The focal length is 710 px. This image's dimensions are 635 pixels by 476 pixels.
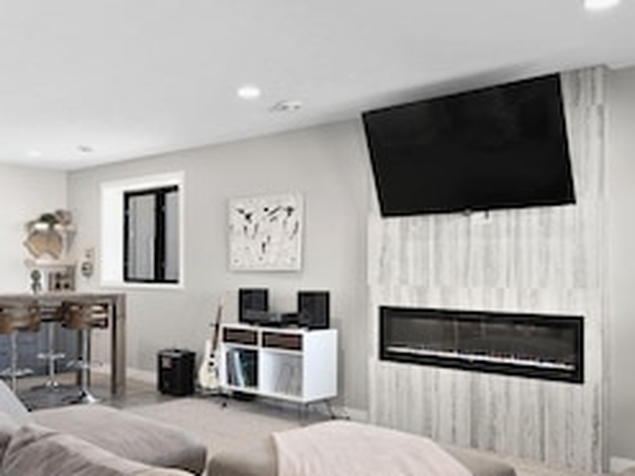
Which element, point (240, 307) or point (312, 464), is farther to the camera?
point (240, 307)

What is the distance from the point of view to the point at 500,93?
182 inches

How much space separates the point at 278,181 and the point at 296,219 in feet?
1.37

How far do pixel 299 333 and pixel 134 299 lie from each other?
2.66m

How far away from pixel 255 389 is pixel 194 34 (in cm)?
326

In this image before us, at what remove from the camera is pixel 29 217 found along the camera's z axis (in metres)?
7.87

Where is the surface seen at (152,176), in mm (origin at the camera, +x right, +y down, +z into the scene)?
(-1780, -653, 7389)

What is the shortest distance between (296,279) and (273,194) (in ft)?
2.58

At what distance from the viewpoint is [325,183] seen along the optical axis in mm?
5980

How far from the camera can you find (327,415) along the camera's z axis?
19.0 ft

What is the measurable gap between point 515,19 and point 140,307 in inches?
205

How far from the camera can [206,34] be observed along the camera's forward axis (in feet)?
11.9

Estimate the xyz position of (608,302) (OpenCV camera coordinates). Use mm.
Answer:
(1732, 393, 4517)

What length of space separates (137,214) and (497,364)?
456cm

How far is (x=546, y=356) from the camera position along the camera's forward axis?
15.5 ft

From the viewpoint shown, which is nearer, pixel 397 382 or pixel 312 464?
pixel 312 464

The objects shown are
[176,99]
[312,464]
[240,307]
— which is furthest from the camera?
[240,307]

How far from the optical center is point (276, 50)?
12.8ft

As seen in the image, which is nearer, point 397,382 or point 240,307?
point 397,382

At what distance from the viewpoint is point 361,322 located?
576 cm

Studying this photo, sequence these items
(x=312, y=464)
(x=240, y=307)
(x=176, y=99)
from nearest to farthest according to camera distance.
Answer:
(x=312, y=464)
(x=176, y=99)
(x=240, y=307)

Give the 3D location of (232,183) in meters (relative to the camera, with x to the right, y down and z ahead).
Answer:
(-0.83, -0.51, 6.64)

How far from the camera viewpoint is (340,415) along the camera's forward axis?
5.81 m
